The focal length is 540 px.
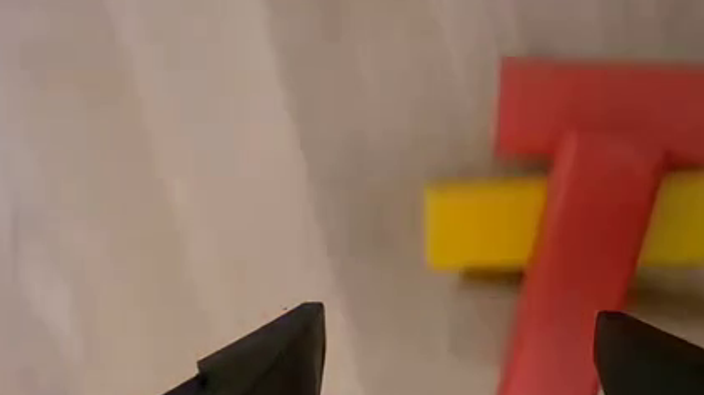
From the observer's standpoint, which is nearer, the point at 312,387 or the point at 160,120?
the point at 312,387

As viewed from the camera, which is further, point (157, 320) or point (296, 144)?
point (157, 320)

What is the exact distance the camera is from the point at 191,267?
7.31 inches

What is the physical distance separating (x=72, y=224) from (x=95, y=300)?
2.7cm

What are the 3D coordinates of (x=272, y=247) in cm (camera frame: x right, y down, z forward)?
(-2.5, 1.6, 17.7)

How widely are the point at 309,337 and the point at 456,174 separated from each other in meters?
0.08

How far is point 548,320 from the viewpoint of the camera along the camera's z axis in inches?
5.05

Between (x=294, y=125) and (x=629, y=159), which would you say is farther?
(x=294, y=125)

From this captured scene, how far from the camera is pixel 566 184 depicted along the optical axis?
0.12 meters

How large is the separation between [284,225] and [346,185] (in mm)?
24

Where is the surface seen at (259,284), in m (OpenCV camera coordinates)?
(-0.030, 0.029, 0.180)

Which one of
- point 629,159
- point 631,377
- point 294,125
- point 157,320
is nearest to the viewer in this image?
point 631,377

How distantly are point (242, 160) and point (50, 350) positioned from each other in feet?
0.34

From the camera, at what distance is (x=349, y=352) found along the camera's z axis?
0.17 m

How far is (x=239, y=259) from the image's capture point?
18.1 centimetres

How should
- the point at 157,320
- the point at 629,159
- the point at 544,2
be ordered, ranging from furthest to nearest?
the point at 157,320
the point at 544,2
the point at 629,159

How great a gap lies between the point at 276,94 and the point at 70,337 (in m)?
0.12

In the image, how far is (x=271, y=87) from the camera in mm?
170

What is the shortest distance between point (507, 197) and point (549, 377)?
48 millimetres

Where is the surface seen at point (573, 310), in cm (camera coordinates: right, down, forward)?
(5.5, 2.8, 12.6)

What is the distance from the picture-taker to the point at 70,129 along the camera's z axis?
0.623 feet

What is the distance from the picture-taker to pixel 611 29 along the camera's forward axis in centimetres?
14.2

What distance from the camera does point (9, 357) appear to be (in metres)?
0.21
